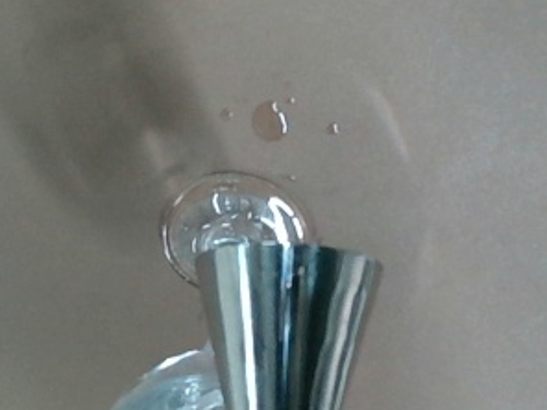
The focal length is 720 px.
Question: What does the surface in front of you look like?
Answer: It is a plain, smooth, greyish-brown surface.

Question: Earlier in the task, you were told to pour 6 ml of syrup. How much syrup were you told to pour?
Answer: 6 ml

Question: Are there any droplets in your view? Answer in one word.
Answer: Yes

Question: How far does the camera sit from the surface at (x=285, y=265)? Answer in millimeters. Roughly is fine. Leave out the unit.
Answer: 142

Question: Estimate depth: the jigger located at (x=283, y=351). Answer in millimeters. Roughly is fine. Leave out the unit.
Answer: 142

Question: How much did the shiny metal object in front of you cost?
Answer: I can't tell its price from the photo.

